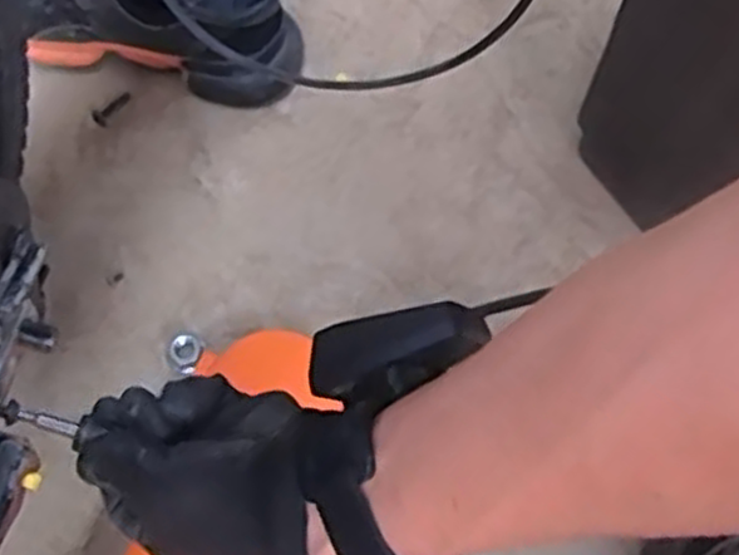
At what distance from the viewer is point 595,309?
0.799 ft

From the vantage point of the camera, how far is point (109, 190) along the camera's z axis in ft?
2.12

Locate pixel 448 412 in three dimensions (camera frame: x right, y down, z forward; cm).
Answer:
(2.4, 4.2, 28.0)

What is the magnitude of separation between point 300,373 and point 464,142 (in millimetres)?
220

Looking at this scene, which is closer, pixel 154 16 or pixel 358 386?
pixel 358 386

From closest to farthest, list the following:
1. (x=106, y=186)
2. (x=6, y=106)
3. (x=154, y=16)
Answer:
(x=6, y=106), (x=154, y=16), (x=106, y=186)

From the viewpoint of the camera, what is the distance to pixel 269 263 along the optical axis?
61.8cm

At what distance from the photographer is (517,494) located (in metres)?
0.26

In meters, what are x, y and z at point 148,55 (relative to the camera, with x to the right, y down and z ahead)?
(-0.162, -0.163, 0.654)

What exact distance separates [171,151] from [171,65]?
0.06m

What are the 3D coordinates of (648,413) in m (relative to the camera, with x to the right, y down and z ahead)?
(0.067, 0.033, 0.221)

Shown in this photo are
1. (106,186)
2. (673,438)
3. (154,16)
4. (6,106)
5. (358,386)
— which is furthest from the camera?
(106,186)

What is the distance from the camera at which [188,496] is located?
33.3cm

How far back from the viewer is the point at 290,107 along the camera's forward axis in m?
0.68

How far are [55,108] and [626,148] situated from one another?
416 millimetres

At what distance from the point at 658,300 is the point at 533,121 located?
47.5 cm

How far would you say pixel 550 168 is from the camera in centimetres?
66.1

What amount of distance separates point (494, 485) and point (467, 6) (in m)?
0.55

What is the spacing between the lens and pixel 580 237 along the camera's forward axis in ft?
2.09

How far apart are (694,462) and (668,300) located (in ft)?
0.13

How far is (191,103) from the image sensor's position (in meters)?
0.67

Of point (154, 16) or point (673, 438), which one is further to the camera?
point (154, 16)

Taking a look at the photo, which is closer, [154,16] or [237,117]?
[154,16]
